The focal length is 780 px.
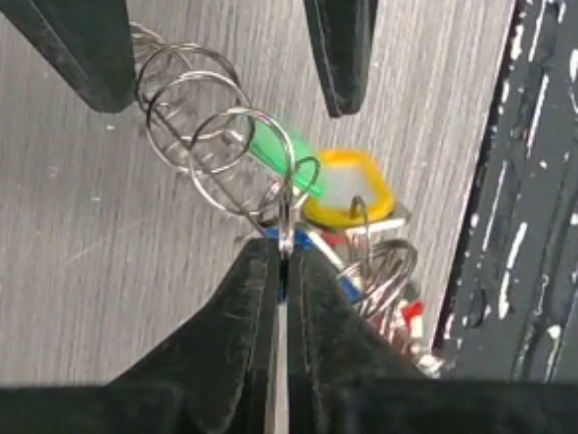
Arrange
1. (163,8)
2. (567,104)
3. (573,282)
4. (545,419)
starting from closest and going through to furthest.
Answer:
(545,419), (163,8), (567,104), (573,282)

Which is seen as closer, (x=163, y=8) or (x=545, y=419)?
(x=545, y=419)

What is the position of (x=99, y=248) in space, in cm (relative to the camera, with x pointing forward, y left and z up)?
(37.2, 9.0, -1.5)

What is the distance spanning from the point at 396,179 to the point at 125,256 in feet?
0.442

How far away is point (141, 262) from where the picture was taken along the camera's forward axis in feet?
1.230

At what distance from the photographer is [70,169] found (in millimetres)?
360

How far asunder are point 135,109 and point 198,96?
3.0cm

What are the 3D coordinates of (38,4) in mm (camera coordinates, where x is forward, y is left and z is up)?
(125, 41, 35)

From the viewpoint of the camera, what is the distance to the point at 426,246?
15.04 inches

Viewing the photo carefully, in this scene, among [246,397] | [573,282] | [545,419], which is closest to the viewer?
[545,419]

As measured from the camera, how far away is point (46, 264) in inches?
14.65

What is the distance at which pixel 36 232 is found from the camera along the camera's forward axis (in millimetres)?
367

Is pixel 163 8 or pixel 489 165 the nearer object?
pixel 163 8

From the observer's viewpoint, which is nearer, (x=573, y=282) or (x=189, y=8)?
(x=189, y=8)

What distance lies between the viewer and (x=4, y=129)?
13.88 inches

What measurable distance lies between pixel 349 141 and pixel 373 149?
0.012 m

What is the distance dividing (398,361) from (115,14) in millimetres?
98

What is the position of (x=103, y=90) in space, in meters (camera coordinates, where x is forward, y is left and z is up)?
(0.148, 0.036, 0.024)

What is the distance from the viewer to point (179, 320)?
385 mm

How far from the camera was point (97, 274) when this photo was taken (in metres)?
0.375

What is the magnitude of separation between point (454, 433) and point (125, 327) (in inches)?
14.31

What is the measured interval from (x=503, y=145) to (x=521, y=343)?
4.10 inches

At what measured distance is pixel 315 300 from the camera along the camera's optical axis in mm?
109
